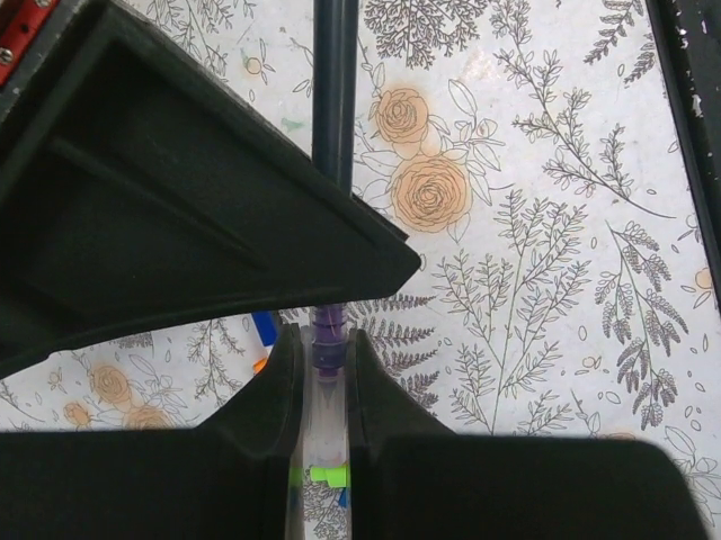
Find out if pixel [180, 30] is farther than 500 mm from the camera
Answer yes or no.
No
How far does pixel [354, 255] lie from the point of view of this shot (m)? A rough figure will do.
Approximately 0.11 m
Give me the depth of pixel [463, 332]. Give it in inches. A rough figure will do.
Approximately 10 in
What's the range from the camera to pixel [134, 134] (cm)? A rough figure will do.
Approximately 9 cm
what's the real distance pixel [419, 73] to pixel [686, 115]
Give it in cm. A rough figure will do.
Approximately 12 cm
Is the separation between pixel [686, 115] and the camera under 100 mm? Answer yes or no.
No
